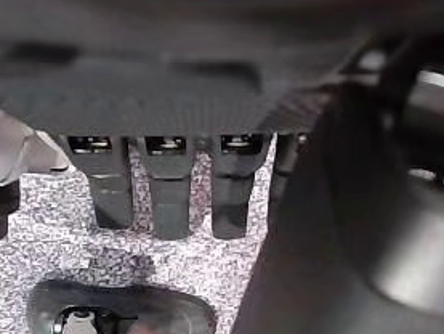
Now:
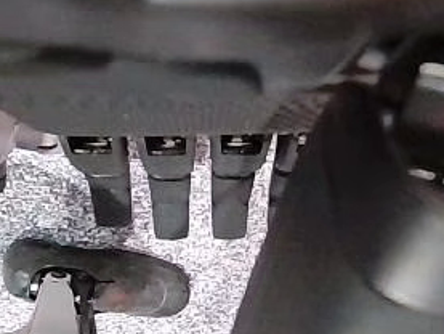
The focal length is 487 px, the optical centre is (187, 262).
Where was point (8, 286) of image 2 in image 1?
[33, 331]
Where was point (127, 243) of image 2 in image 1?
[149, 278]
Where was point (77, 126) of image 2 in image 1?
on the gripper
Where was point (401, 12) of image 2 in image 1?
on the gripper
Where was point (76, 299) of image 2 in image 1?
out of view
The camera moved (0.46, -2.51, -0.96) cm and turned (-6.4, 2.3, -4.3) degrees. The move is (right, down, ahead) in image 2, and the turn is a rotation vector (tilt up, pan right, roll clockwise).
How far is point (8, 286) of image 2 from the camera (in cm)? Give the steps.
Same point in image 1: (33, 331)
Lens distortion: small
Without the rotation = (33, 331) rotated by (6.4, -2.3, 4.3) degrees = (10, 264)
Disparity in y = 264 - 286 = -22 px
Pixels from centre = 264 - 262 = 2 px
Depth = (focal length × move down - pixels from centre × move ahead) / disparity = (487 × (-2.51) - 2 × (-0.96)) / (-22) = (-1222.37 - (-1.92)) / (-22) = -1220.45 / (-22) = 55.5 cm
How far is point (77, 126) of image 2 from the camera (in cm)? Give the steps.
Same point in image 1: it moves with the camera, so can't triangulate
Depth ≈ 8.6 cm
